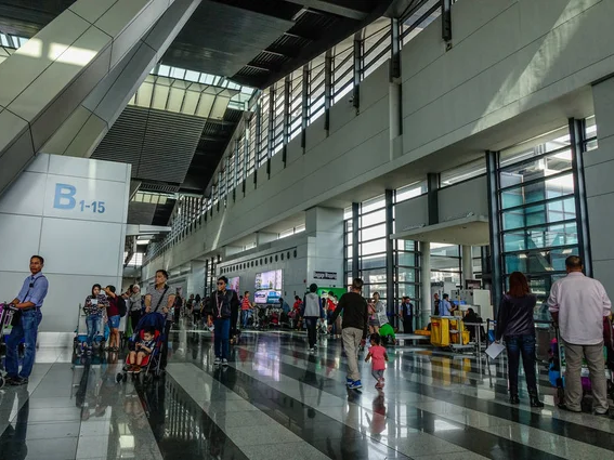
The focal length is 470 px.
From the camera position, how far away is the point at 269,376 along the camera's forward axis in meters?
7.74

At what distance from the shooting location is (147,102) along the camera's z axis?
25.8 metres

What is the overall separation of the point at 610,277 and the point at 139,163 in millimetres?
28540

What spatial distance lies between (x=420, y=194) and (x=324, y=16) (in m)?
9.70

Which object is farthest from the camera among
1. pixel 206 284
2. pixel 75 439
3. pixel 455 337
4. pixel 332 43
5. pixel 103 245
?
pixel 206 284

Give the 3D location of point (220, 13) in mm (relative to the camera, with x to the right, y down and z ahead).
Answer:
(-3506, -8759, 18855)

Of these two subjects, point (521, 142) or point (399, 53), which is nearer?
point (521, 142)

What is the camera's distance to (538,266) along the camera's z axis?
1403 centimetres

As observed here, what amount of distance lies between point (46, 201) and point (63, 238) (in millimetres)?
970

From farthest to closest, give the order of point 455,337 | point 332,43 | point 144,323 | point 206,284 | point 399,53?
point 206,284, point 332,43, point 399,53, point 455,337, point 144,323

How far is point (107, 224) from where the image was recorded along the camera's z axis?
11.9 m

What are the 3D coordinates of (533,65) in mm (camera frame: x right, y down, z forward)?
(6237, -4537, 12942)

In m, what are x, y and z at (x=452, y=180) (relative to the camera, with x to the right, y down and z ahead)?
(5.80, -1.99, 18.73)

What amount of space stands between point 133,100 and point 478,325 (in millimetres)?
21405

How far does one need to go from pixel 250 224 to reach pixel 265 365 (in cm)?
2588

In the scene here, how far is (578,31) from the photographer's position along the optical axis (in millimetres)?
11791

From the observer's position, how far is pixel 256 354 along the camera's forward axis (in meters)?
11.1

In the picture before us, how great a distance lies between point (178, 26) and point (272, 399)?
11728 mm

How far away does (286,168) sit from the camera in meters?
28.9

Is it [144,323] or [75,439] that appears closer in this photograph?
[75,439]

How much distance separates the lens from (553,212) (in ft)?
44.8

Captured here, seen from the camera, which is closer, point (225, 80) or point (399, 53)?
point (399, 53)

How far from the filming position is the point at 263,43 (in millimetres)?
21059
